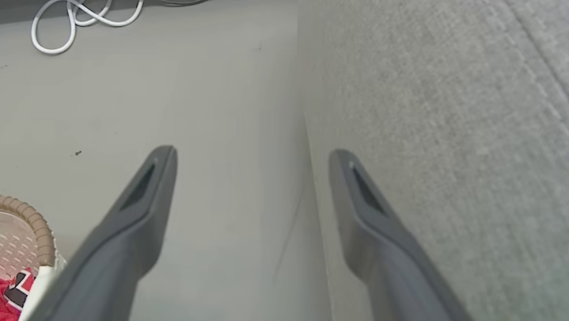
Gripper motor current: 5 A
Depth estimate for the spot at (407, 49), please. Use centimeters.
15.1 cm
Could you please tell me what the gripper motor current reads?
5 A
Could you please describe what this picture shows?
Two dark grey gripper fingers reach over a plain grey surface, with a large grey fabric-like object on the right, a coiled white cable at the top left and part of a woven basket at the lower left.
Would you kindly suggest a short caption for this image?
Gripper beside a grey fabric surface
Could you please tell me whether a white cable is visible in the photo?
Yes, there is a white cable in view.
the depth at the point seen at (544, 55), in centimeters?
10.8 cm
